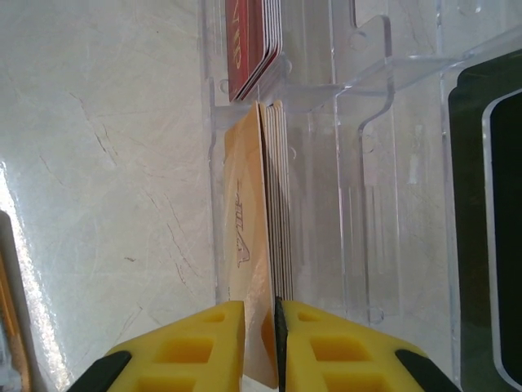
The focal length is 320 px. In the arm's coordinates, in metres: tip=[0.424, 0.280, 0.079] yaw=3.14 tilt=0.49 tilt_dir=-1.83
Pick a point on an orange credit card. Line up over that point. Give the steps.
Orange credit card: at (248, 246)
Spot straight below the gripper: (262, 317)
Offset right in the picture ~ -0.002 m
Offset up in the picture ~ 0.019 m
Picture right, in the arm's axes = (cos(yaw), sin(yaw)) = (cos(3.14), sin(3.14)) = (-1.000, 0.002)
Picture up, in the arm's axes = (-sin(yaw), cos(yaw)) = (-0.002, -1.000)
Move = offset right * picture right + offset up * picture up = -0.002 * (-1.000, 0.002) + 0.019 * (-0.002, -1.000) = (0.002, -0.019) m
New position = tip + move = (0.424, 0.280) + (0.002, -0.019) = (0.426, 0.261) m
Distance to move = sqrt(0.002**2 + (-0.019)**2) = 0.019 m
Lined up before the move (within 0.02 m)? 0.019 < 0.02, so yes
